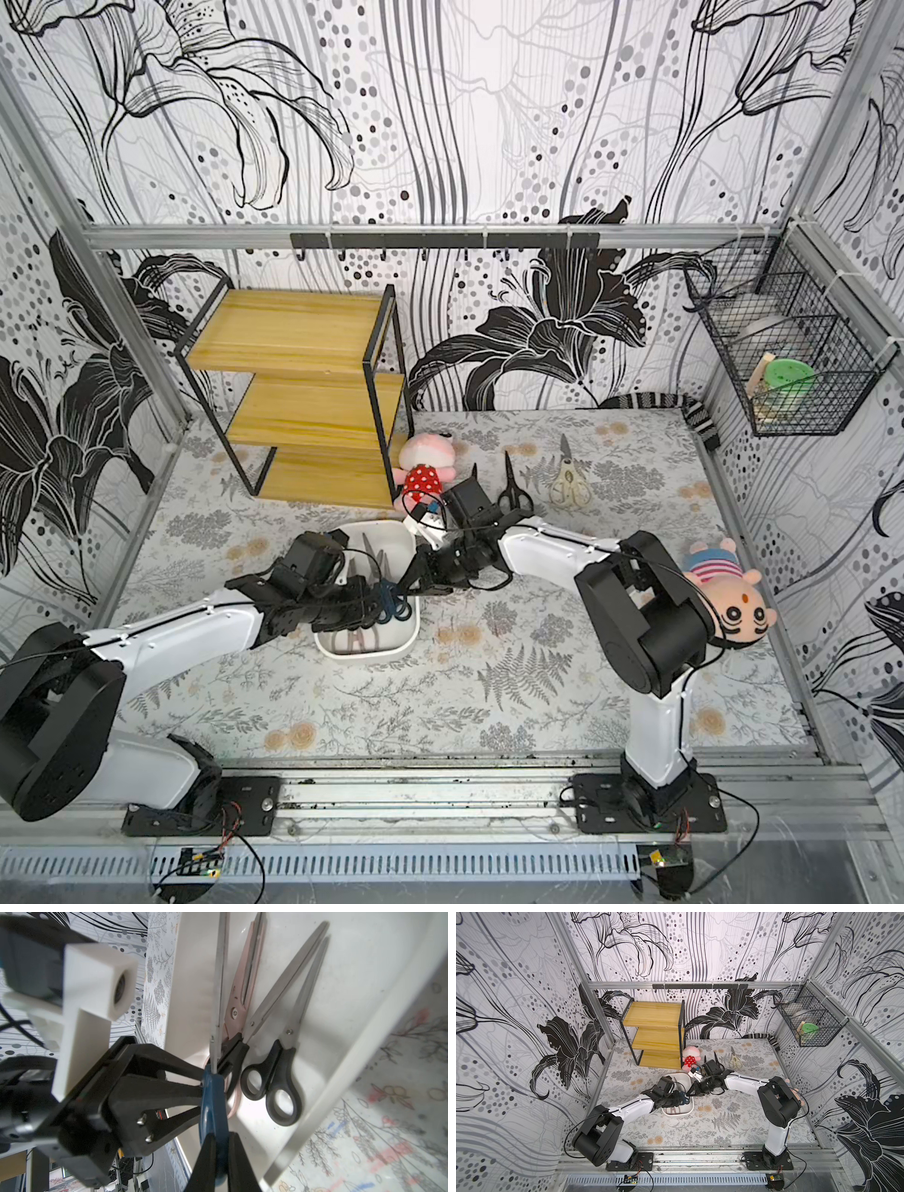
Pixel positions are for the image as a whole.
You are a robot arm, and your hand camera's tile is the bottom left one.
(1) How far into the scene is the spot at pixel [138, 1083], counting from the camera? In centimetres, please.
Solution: 10.5
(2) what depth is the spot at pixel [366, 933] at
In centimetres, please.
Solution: 9.2
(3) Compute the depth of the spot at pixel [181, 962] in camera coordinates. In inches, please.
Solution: 6.1
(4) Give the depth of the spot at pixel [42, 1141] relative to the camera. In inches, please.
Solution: 3.2
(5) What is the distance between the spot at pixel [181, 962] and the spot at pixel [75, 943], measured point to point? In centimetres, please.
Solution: 9.4
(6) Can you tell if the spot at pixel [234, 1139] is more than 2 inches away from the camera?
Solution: yes
